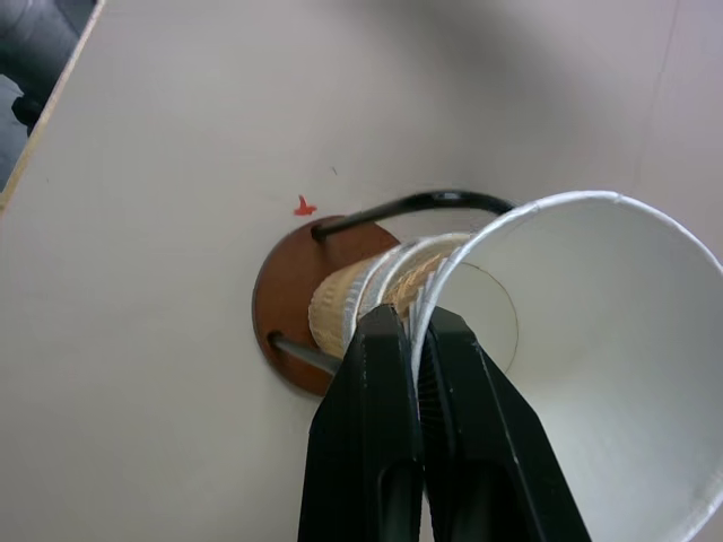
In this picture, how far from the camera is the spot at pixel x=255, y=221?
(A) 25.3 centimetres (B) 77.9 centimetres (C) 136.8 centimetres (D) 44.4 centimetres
A
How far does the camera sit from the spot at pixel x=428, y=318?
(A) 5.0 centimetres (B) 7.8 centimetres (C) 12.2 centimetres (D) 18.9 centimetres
B
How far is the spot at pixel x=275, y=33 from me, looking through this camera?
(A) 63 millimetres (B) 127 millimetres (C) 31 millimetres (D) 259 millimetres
D
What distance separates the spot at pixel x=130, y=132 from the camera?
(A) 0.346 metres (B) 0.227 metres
B
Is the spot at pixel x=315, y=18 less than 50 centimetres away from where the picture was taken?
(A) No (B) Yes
B
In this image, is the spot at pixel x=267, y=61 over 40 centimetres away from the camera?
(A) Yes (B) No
B
